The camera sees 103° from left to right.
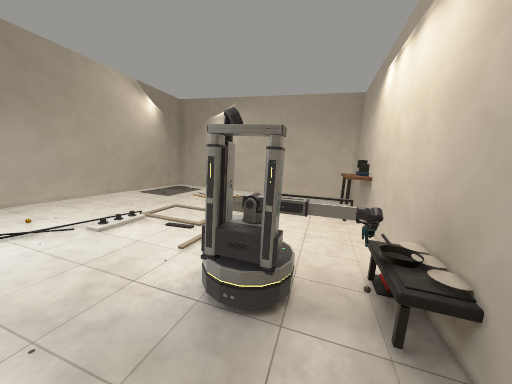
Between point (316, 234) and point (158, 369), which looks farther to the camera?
point (316, 234)

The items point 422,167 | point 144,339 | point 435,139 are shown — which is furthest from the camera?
point 422,167

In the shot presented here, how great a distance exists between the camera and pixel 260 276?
3.627ft

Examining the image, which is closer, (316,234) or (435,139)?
(435,139)

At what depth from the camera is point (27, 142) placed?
2.90 meters

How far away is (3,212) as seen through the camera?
2.58m

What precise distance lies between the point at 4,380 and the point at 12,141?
340.6cm

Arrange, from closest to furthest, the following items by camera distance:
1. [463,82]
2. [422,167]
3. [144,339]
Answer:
[144,339], [463,82], [422,167]

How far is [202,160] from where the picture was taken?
18.872 ft

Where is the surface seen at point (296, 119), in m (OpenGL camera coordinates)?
(0.955, 1.709, -4.819)

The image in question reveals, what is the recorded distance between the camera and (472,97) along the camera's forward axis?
1.03 m

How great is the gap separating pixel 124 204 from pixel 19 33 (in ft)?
8.51

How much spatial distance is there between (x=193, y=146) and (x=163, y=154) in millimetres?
838

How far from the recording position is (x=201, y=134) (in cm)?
565.8

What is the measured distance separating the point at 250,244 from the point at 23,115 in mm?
3863

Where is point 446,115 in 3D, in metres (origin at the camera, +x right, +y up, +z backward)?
(1.163, 0.467, -1.248)

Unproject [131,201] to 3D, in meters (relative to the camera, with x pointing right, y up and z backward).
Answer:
(-2.176, -0.166, -3.573)

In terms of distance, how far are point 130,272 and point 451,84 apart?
95.19 inches

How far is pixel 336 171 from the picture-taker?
4689 mm

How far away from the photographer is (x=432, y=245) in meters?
1.24

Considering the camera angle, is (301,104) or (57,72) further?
(301,104)

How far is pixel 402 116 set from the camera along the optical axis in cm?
199.9

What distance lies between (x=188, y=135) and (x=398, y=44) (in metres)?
4.94
